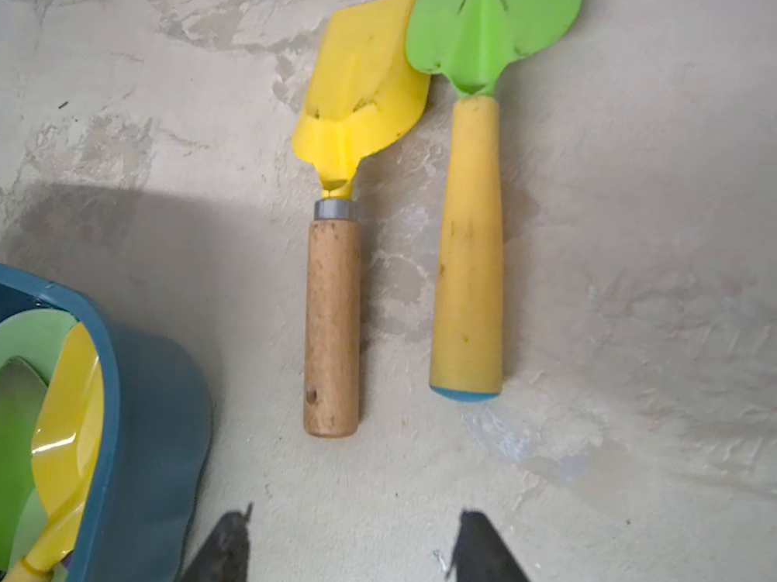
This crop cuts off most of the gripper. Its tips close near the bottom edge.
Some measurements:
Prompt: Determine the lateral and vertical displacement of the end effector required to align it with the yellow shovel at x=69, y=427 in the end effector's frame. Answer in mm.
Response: 141 millimetres to the left, 98 millimetres down

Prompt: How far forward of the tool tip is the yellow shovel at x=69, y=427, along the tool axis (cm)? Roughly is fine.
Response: 13 centimetres

